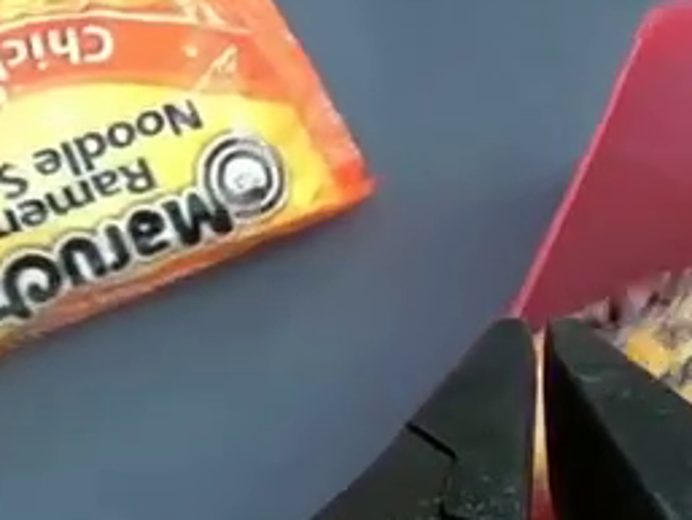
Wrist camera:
From where the picture was taken, point <486, 9> is about 27.7 cm away.
Point <246, 321> lies at roughly 24.4 cm from the camera.
Out of point <397, 203> and point <187, 122>, the one further from the camera is point <397, 203>.
The estimated distance from point <397, 203> to point <491, 230> is 2.9 cm.
Point <566, 39> has a depth from the camera of 27.5 cm.
Relative to the camera, point <491, 230> sits at a depth of 25.4 cm.
